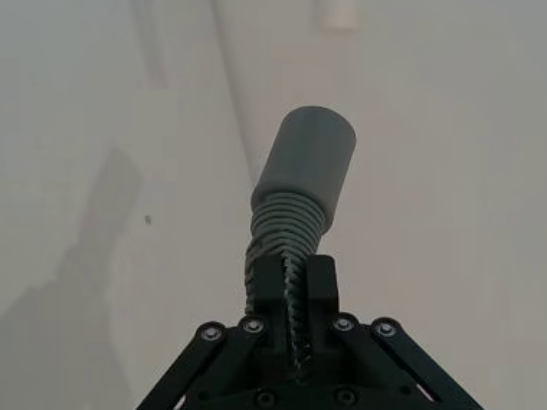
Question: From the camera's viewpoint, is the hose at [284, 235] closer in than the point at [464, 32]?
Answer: yes

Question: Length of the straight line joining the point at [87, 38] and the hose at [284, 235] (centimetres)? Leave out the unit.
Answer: 20.3

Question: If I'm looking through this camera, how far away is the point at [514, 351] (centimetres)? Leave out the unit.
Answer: 42.7

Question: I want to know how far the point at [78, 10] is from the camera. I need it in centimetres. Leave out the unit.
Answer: 31.0

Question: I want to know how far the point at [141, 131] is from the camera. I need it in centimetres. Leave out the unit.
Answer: 31.8

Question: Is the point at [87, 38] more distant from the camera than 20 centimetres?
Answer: yes

